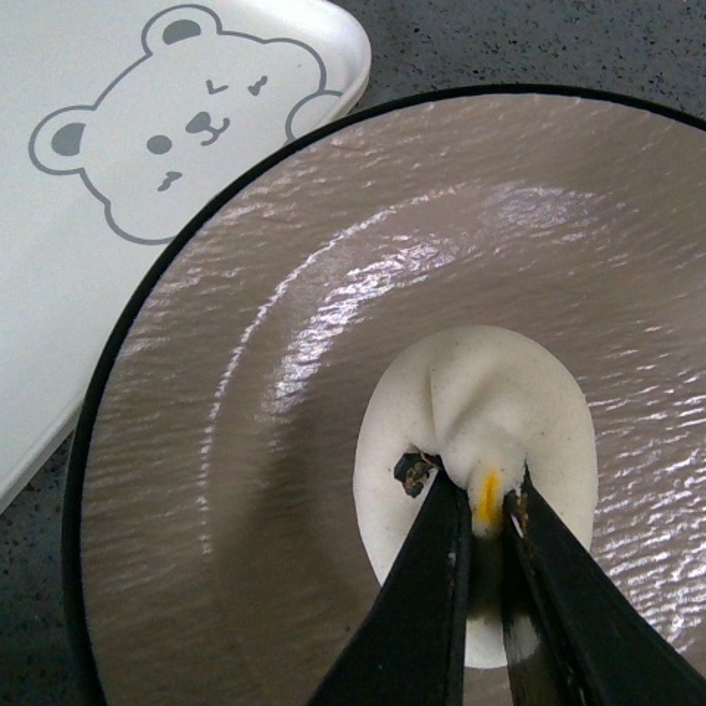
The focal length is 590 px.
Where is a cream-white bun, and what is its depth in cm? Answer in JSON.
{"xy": [477, 397], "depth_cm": 9.2}
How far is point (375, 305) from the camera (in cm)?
17.1
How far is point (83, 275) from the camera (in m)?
0.212
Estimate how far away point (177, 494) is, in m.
0.142
